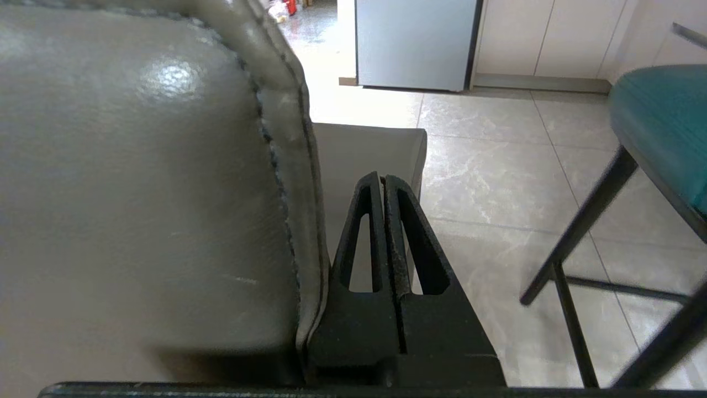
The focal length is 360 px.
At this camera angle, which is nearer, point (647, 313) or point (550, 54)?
point (647, 313)

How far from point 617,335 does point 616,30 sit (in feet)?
5.38

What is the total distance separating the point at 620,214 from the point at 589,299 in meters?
0.45

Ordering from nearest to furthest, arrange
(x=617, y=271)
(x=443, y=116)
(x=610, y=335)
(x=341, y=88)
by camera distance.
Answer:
(x=610, y=335), (x=617, y=271), (x=443, y=116), (x=341, y=88)

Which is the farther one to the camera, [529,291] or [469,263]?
[469,263]

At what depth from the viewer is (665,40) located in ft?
5.38

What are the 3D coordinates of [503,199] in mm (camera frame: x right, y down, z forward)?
(539, -6, 1280)

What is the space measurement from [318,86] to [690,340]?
196.3cm

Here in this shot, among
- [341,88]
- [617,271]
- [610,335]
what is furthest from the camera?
[341,88]

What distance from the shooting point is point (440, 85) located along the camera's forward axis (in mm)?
2077

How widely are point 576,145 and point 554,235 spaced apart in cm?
66.4

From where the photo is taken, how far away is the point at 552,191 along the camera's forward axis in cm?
131.7

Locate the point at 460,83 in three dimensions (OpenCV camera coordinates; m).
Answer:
(0.610, -0.670, 2.034)

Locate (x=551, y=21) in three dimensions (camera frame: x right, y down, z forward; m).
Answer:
(1.022, -0.927, 1.823)

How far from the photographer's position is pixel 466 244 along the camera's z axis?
3.631ft

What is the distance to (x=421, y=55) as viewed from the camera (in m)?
2.01

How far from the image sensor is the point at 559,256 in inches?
31.01

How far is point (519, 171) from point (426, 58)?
0.94m

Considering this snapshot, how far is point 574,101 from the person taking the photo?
1.93m

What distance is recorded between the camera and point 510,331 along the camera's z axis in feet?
2.86

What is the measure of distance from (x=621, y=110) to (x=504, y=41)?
1637mm

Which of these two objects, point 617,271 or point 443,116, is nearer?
point 617,271

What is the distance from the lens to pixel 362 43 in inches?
81.89
